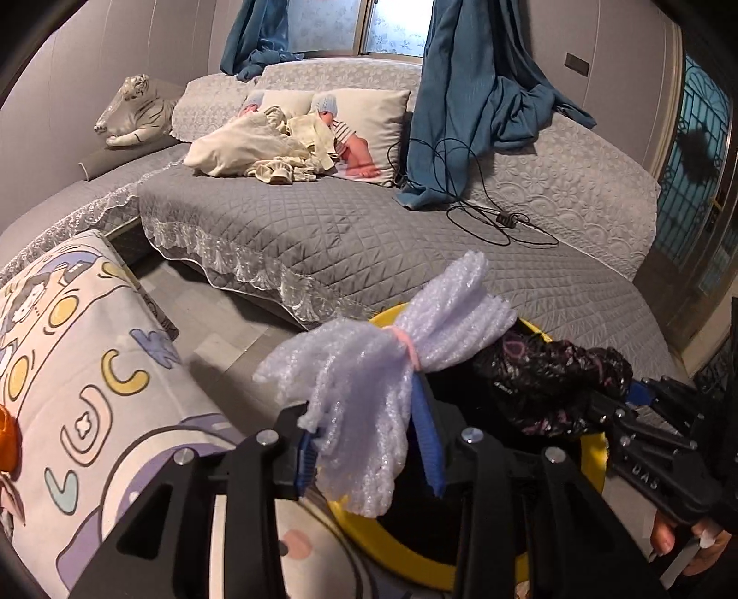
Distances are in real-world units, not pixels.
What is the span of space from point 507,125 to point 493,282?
65.9 centimetres

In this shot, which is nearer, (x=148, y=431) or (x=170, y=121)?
(x=148, y=431)

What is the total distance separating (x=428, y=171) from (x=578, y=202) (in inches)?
22.07

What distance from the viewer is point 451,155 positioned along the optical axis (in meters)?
0.821

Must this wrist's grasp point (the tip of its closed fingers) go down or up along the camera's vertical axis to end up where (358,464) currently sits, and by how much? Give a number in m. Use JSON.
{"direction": "down", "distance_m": 0.026}

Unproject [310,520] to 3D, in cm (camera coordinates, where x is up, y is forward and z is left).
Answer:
(-12.2, 13.2, 3.5)

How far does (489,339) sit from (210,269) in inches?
32.75

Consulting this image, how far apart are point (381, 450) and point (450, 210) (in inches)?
32.46

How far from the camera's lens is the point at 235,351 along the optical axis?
2.725 feet

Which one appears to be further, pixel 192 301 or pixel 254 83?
pixel 254 83

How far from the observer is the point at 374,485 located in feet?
0.337

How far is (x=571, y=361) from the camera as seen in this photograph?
0.142 meters

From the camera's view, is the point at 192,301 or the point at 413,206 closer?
the point at 413,206

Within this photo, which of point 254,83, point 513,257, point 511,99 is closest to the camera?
point 513,257

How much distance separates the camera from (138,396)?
0.455 ft

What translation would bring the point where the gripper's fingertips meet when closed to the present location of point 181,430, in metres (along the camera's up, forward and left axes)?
(-0.039, 0.008, 0.119)

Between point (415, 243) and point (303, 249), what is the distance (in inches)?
9.21

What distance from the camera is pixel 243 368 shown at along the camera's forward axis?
2.596 feet

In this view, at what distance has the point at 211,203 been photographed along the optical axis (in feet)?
2.147

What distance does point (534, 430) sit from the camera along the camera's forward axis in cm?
14.9

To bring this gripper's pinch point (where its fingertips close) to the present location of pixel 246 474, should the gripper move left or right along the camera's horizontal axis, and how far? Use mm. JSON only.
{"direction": "left", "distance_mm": 31}

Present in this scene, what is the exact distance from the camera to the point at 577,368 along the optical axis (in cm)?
13.9

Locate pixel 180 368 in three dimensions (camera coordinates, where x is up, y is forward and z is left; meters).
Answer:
(-0.046, 0.197, 0.161)

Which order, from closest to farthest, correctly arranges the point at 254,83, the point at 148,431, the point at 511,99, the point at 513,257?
the point at 148,431 < the point at 513,257 < the point at 511,99 < the point at 254,83

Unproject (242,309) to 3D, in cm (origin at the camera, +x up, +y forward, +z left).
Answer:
(1.6, 95.3, 46.2)

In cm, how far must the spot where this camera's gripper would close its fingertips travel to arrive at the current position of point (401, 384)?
1.8

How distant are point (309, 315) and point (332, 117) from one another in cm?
71.8
